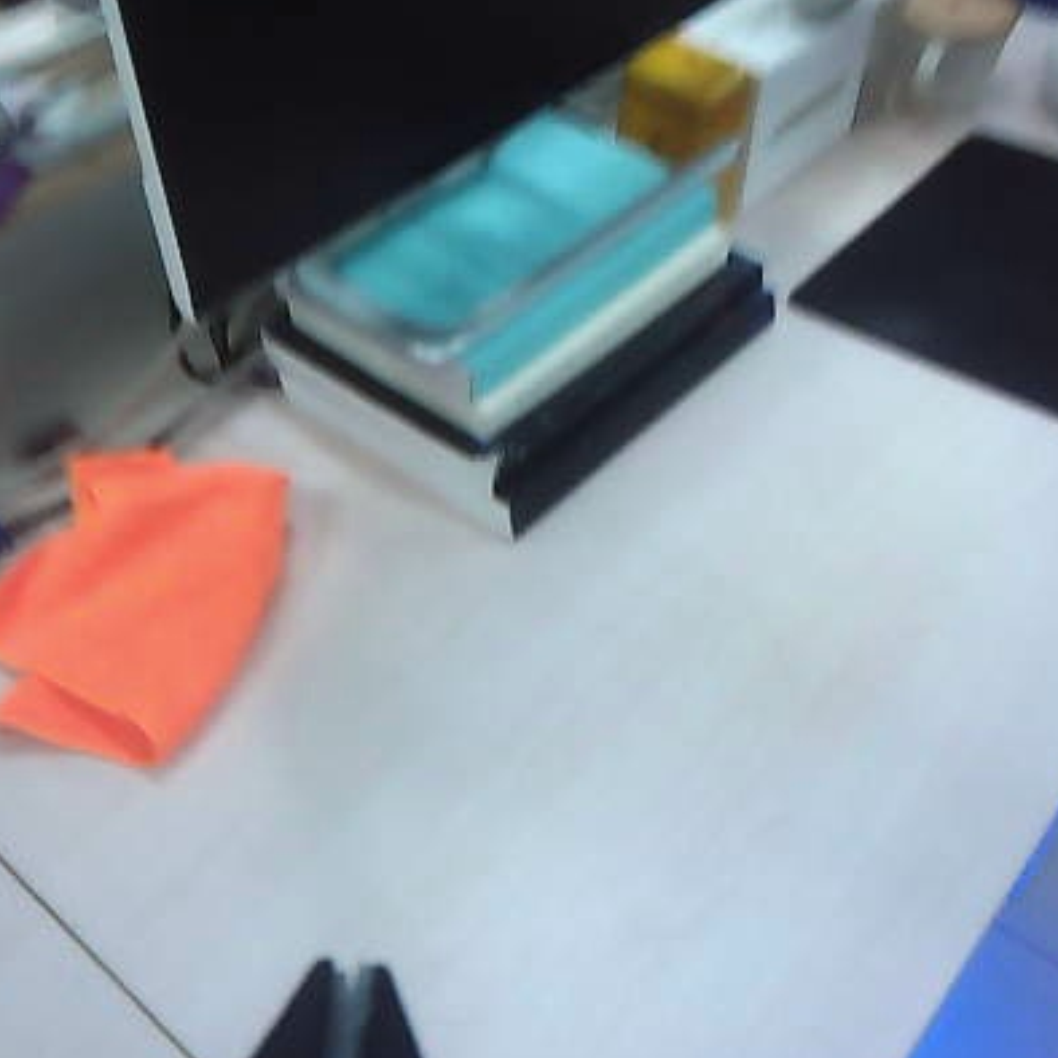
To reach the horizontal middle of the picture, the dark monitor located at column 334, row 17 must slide right.
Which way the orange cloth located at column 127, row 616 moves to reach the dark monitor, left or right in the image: right.
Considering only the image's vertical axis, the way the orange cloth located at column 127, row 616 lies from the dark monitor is down.
